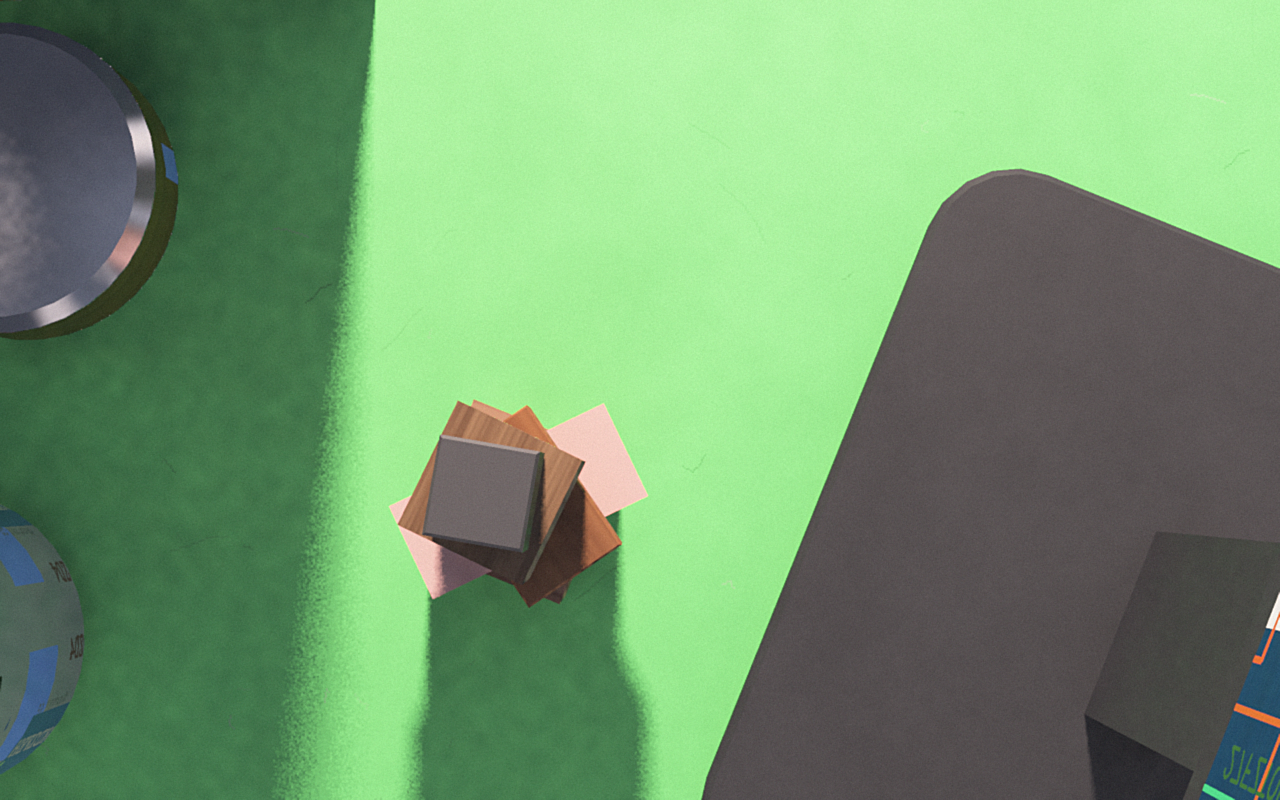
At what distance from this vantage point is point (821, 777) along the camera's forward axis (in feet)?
1.780

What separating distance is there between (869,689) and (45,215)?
10.25 inches

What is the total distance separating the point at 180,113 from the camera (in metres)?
0.561

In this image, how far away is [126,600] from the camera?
55.5 cm

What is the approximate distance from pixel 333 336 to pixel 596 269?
0.078 m

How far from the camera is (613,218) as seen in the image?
55.9 centimetres

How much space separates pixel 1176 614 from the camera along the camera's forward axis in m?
0.495

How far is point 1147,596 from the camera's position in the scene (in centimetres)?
52.8

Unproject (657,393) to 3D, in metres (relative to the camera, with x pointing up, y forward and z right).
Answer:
(0.002, 0.557, 0.005)

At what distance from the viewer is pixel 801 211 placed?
559mm

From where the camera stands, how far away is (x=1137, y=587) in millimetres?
541

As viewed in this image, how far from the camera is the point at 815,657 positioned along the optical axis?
54.4 cm

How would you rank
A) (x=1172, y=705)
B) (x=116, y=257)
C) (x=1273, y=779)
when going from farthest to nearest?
1. (x=116, y=257)
2. (x=1172, y=705)
3. (x=1273, y=779)

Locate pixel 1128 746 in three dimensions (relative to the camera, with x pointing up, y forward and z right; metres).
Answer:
(-0.097, 0.543, 0.136)

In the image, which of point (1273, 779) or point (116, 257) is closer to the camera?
point (1273, 779)

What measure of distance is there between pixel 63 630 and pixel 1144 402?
0.306m

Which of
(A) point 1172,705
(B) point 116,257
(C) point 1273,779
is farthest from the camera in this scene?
(B) point 116,257

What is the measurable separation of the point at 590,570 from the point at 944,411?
0.110 metres

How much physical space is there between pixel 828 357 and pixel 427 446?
118 mm

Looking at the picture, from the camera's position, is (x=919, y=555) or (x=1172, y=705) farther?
(x=919, y=555)

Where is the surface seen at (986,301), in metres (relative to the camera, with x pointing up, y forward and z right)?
(0.028, 0.548, 0.098)

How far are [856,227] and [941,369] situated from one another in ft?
0.158
